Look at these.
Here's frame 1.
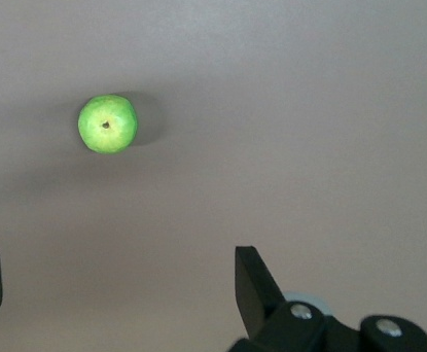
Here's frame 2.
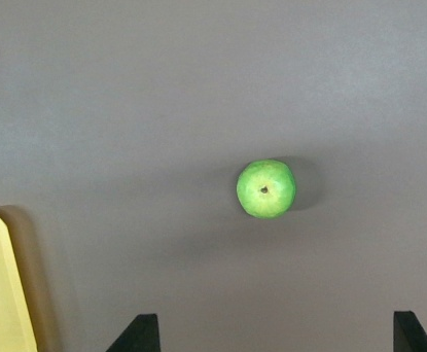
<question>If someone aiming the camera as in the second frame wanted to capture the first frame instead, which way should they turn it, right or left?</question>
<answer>right</answer>
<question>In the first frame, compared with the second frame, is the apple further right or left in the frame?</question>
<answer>left</answer>
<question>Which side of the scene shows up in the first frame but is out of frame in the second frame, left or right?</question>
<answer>right</answer>
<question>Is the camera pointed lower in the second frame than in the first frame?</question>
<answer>no</answer>
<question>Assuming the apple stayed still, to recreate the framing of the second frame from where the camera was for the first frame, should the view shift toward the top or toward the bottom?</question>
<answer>toward the top</answer>
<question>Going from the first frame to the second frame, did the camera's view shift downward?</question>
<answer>no</answer>
